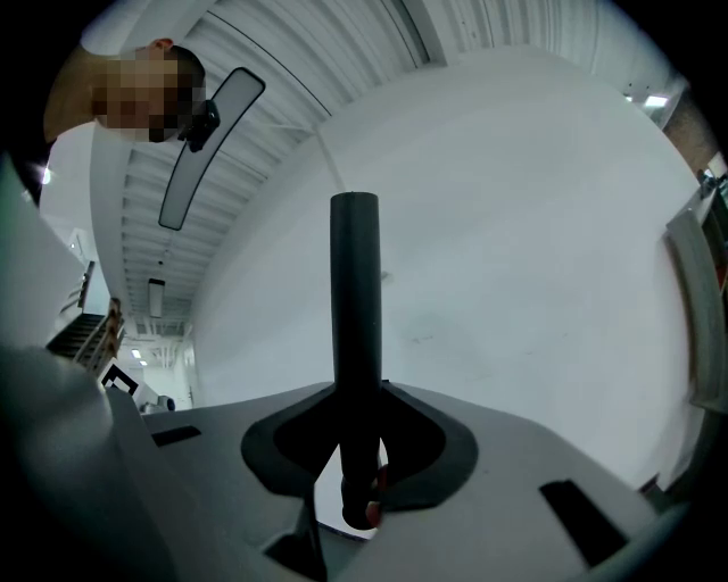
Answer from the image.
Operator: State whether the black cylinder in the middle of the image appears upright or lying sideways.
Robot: Upright in the image
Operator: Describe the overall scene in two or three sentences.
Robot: A wide fisheye view shows an indoor space with a large white wall and a white corrugated ceiling with light fixtures. A black cylindrical rod stands out in the centre, above the grey and black parts of the gripper. A person whose face is pixelated is at the upper left, and a staircase is visible farther down on the left.
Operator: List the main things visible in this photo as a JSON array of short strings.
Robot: ["black cylindrical rod", "grey gripper body with black parts", "person with pixelated face", "ceiling light panel", "white corrugated ceiling", "white wall", "staircase", "black-and-white square marker"]
Operator: In this image, is the spot at pixel column 258, row 211 over 3000 mm away from the camera? Return JSON.
Robot: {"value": false}
